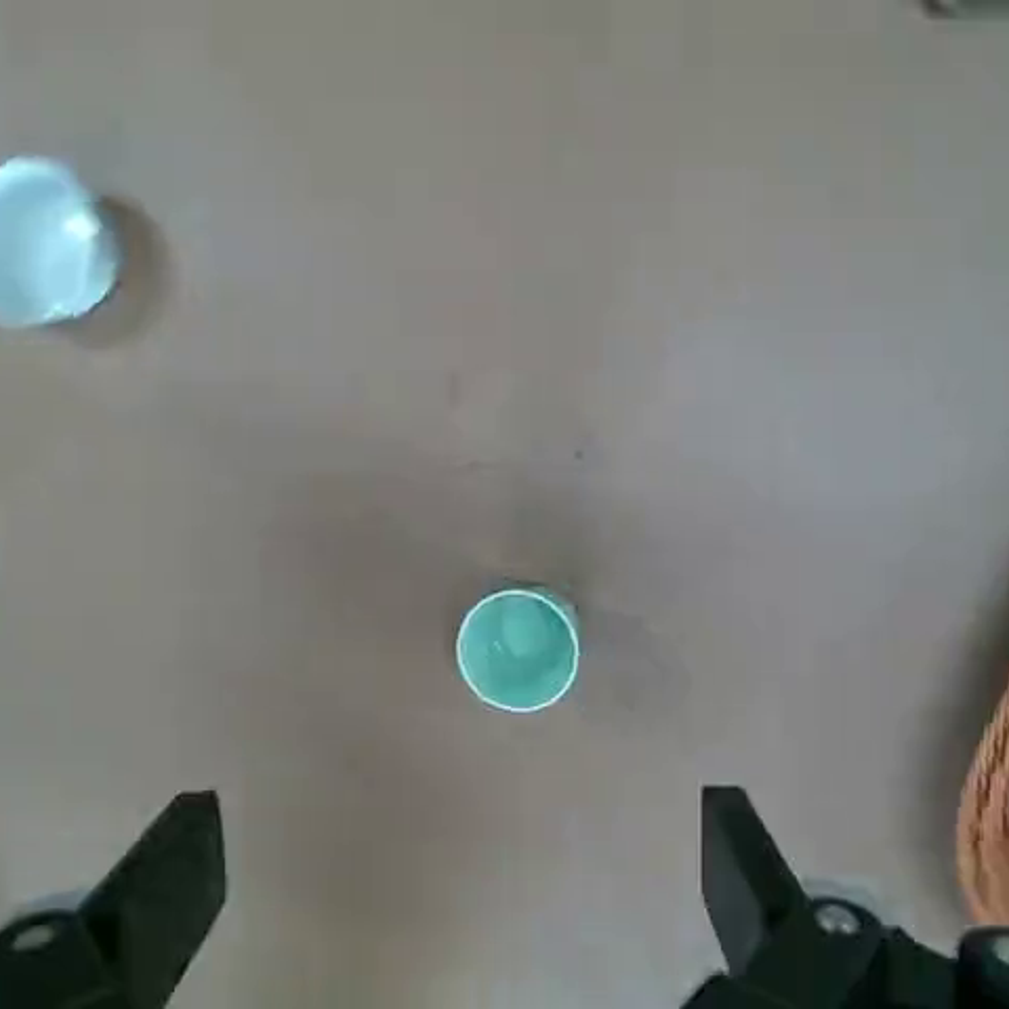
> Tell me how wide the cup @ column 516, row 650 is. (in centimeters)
Around 8.0 centimeters
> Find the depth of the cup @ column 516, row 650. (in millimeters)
Around 573 millimeters
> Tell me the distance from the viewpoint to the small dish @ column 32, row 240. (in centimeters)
Around 62.2 centimeters
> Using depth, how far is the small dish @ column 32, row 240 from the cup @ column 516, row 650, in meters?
Around 0.484 meters
